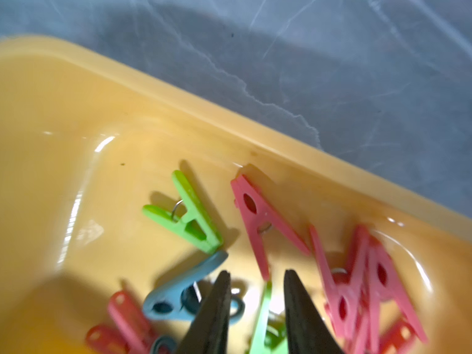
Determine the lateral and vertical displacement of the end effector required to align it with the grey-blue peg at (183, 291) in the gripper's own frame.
Left by 4.0 centimeters; down by 2.8 centimeters
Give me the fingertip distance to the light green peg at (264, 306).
Approx. 4.0 centimeters
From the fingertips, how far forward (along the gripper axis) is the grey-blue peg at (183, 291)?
Approx. 1.4 centimeters
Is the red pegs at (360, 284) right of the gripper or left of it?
Right
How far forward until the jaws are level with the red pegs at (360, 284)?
Approx. 0.9 centimeters
